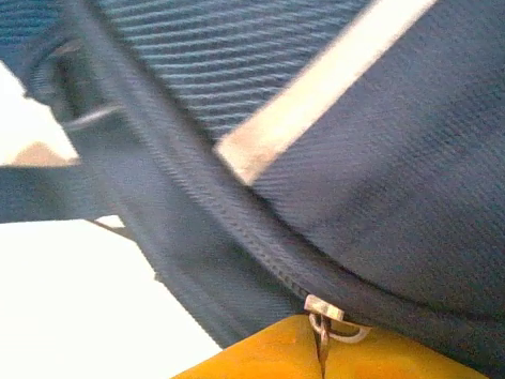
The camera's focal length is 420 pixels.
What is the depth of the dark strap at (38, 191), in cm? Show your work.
Physical size: about 2.3 cm
Opposite edges: (36, 167), (41, 219)
Apparent size = sqrt((41 - 36)^2 + (219 - 167)^2) = 52 px
Depth = focal length * physical size / apparent size = 420 * 2.3 / 52 = 18.6 cm
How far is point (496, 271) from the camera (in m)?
0.078
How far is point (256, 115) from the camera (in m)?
0.081
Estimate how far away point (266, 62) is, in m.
0.079
